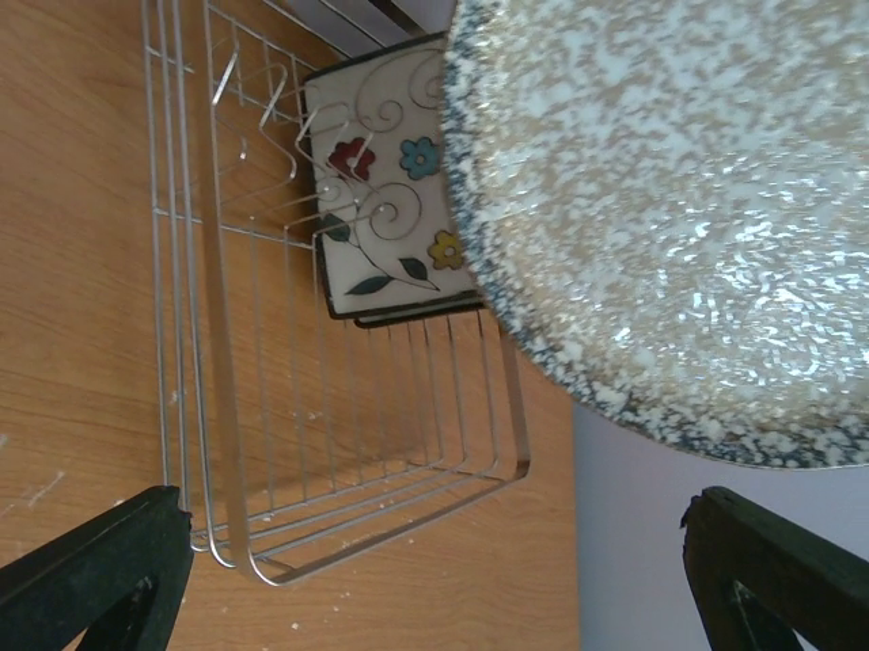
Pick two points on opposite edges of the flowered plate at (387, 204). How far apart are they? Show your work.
Real span ≈ 21.8 cm
Edges: (369, 56), (406, 318)
Span in the image = sqrt((406 - 369)^2 + (318 - 56)^2) = 265 px
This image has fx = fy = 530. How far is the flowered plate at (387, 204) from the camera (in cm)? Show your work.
Depth = focal length * real span / span in the image = 530 * 21.8 / 265 = 43.6 cm
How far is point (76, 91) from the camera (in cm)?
31.7
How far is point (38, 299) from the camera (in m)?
0.281
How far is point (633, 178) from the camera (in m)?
0.210
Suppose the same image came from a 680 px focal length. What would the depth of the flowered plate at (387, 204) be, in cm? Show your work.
Depth = focal length * real span / span in the image = 680 * 21.8 / 265 = 55.9 cm
